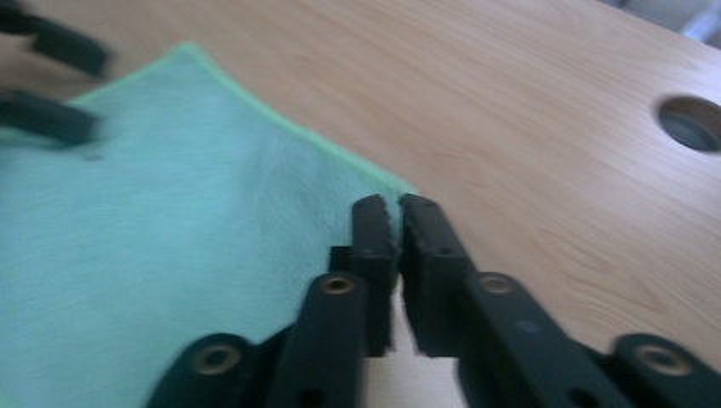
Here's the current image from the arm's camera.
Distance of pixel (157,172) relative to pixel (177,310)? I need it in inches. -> about 3.3 in
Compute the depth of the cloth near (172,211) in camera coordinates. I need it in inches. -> about 7.7 in
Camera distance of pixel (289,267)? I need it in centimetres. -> about 18.1 cm
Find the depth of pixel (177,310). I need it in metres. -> about 0.170 m
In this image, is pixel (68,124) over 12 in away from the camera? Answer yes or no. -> no
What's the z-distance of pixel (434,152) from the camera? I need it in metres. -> about 0.217 m
